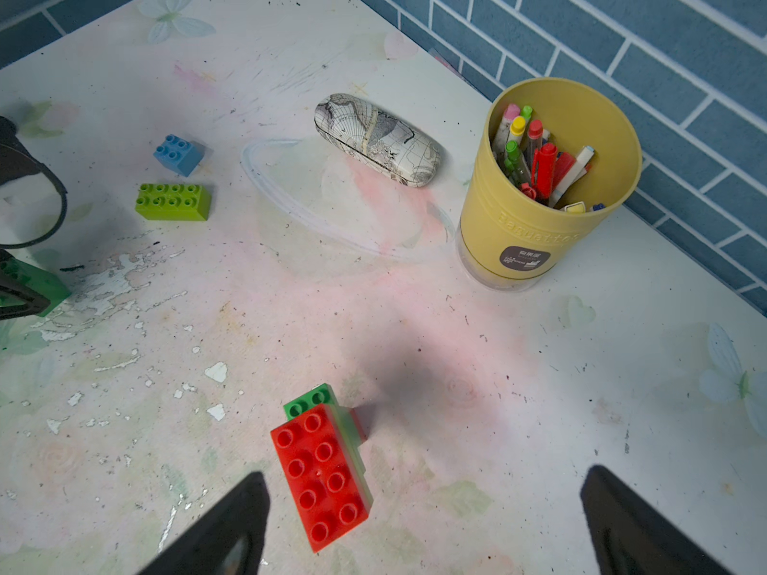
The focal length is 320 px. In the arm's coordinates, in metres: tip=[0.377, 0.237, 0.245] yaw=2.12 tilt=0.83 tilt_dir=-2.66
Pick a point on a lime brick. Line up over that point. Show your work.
Lime brick: pixel (173, 201)
Where the gripper would land: (403, 444)
Gap right in the image ≈ -0.261 m
Gap up in the image ≈ 0.231 m
Image right, in the arm's axes = (cos(yaw), sin(yaw)) = (cos(2.12), sin(2.12)) = (-0.522, 0.853)
Image up, in the arm's axes = (-sin(yaw), cos(yaw)) = (-0.853, -0.522)
Move = gap right × image right + gap up × image up = -0.261 × (-0.522, 0.853) + 0.231 × (-0.853, -0.522) = (-0.061, -0.343) m
Goal = tip + move = (0.377, 0.237) + (-0.061, -0.343) = (0.316, -0.106) m
Distance to move = √((-0.061)² + (-0.343)²) = 0.348 m
Lined up before moving (within 0.02 m)? 0.348 ≥ 0.02, so no
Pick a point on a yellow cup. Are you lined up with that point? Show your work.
Yellow cup: pixel (527, 224)
Where the gripper would land: (403, 444)
Gap right in the image ≈ 0.086 m
Gap up in the image ≈ 0.147 m
Image right, in the arm's axes = (cos(yaw), sin(yaw)) = (cos(2.12), sin(2.12)) = (-0.522, 0.853)
Image up, in the arm's axes = (-sin(yaw), cos(yaw)) = (-0.853, -0.522)
Move = gap right × image right + gap up × image up = 0.086 × (-0.522, 0.853) + 0.147 × (-0.853, -0.522) = (-0.170, -0.003) m
Goal = tip + move = (0.377, 0.237) + (-0.170, -0.003) = (0.207, 0.234) m
Distance to move = √((-0.170)² + (-0.003)²) = 0.170 m
Lined up (within 0.02 m)? 0.170 ≥ 0.02, so no
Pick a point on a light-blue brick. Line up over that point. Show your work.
Light-blue brick: pixel (180, 154)
Where the gripper would land: (403, 444)
Gap right in the image ≈ -0.269 m
Gap up in the image ≈ 0.291 m
Image right, in the arm's axes = (cos(yaw), sin(yaw)) = (cos(2.12), sin(2.12)) = (-0.522, 0.853)
Image up, in the arm's axes = (-sin(yaw), cos(yaw)) = (-0.853, -0.522)
Move = gap right × image right + gap up × image up = -0.269 × (-0.522, 0.853) + 0.291 × (-0.853, -0.522) = (-0.108, -0.381) m
Goal = tip + move = (0.377, 0.237) + (-0.108, -0.381) = (0.269, -0.144) m
Distance to move = √((-0.108)² + (-0.381)²) = 0.396 m
Lined up before moving (within 0.02 m)? 0.396 ≥ 0.02, so no
